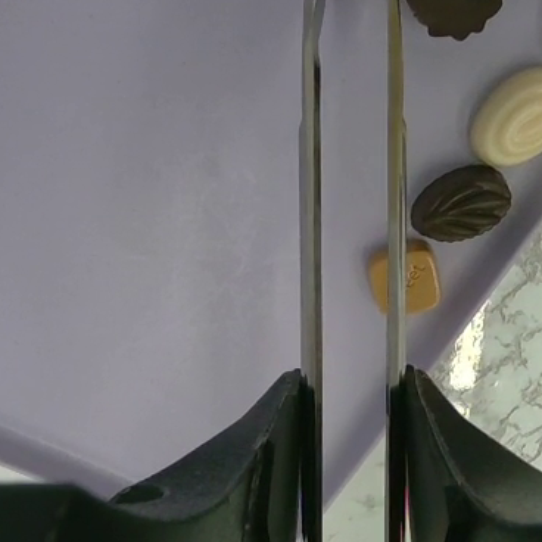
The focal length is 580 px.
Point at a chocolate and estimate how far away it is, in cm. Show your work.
Position in the image: (466, 202)
Edge pixels: (415, 228), (505, 182)
Apparent size = sqrt((505 - 415)^2 + (228 - 182)^2) = 101 px
True size ≈ 3.5 cm
Distance = focal length * true size / apparent size = 580 * 3.5 / 101 = 20.1 cm
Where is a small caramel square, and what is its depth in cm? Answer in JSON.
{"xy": [420, 264], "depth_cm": 21.5}
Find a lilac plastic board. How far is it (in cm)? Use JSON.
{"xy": [90, 111], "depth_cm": 19.5}
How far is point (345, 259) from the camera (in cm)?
22.1
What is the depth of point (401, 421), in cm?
13.2
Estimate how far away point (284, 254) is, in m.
0.219
